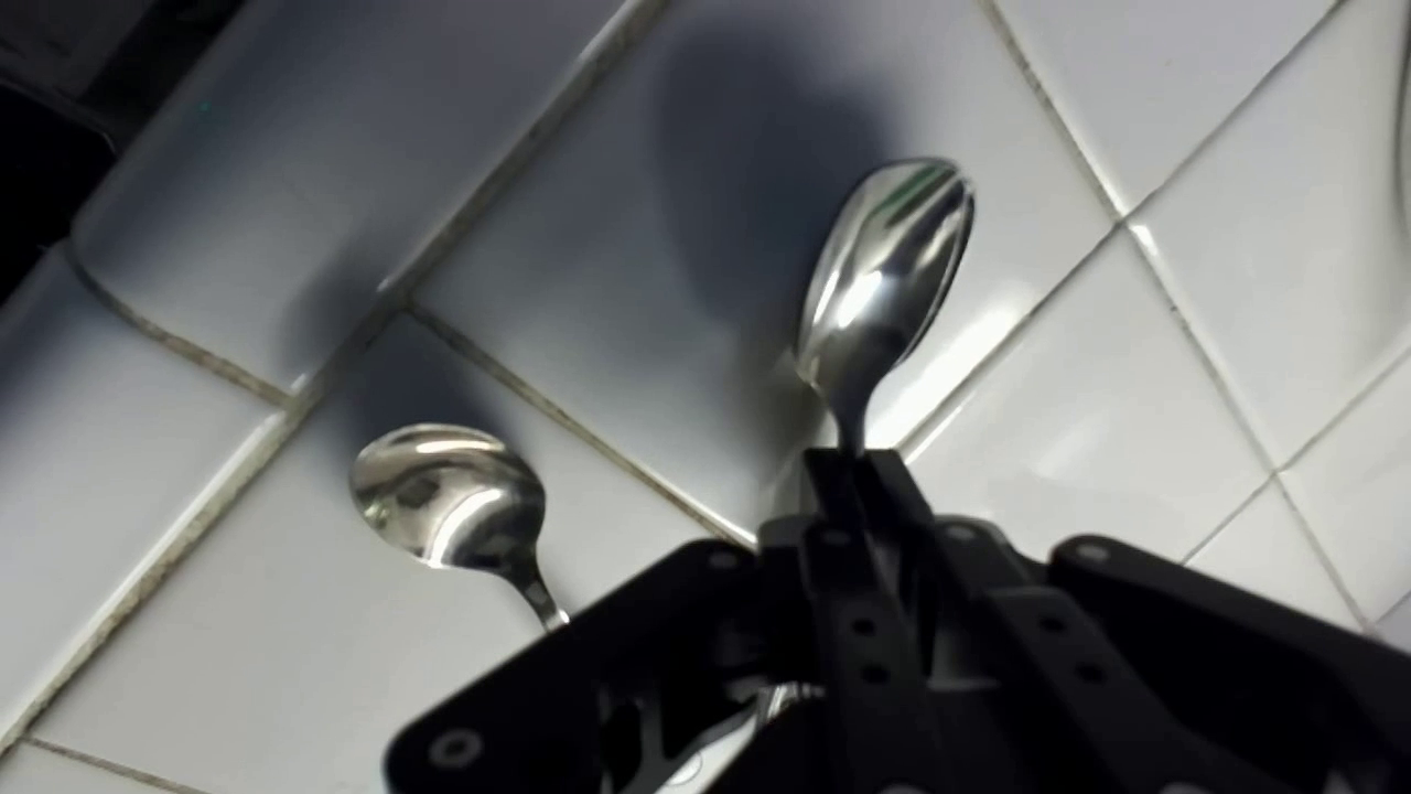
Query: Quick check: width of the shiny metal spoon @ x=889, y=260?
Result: approximately 2.5 cm
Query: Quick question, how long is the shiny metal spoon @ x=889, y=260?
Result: approximately 4.9 cm
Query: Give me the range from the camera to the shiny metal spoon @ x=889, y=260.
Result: approximately 14.8 cm
